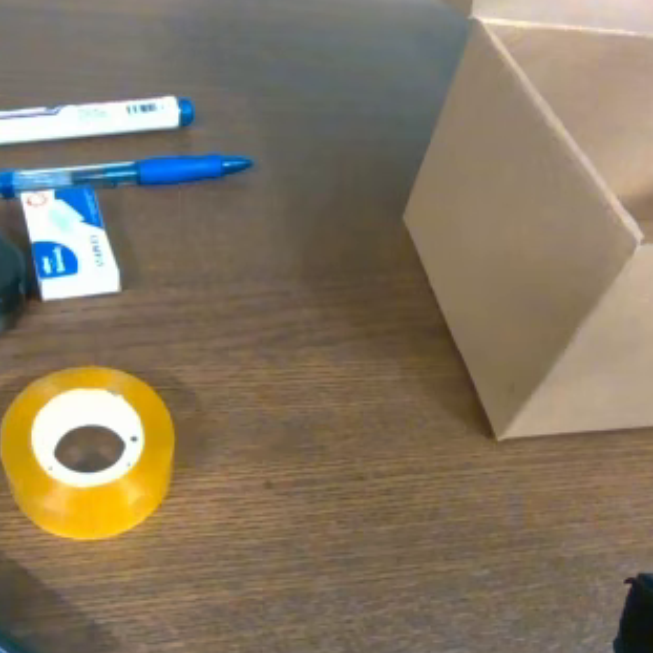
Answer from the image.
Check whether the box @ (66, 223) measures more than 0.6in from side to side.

yes

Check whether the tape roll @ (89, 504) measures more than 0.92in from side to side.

yes

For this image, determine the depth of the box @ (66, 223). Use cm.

27.7cm, roughly.

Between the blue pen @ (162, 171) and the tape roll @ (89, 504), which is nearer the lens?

The tape roll.

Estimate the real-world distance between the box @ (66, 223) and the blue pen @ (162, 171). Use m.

Around 0.062m, point to point.

